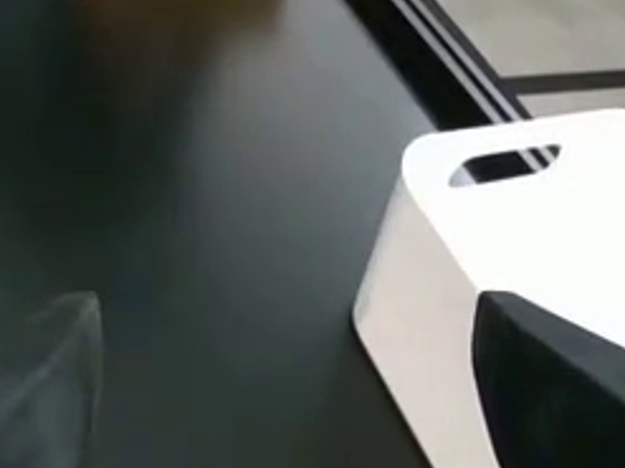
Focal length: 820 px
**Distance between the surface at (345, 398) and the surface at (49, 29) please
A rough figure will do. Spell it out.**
twenty-four centimetres

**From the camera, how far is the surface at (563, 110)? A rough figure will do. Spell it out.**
two hundred six centimetres

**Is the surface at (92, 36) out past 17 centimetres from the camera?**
yes

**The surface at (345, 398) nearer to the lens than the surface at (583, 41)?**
yes

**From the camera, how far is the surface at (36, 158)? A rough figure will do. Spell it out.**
thirty-five centimetres

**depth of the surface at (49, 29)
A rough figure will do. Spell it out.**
forty-one centimetres

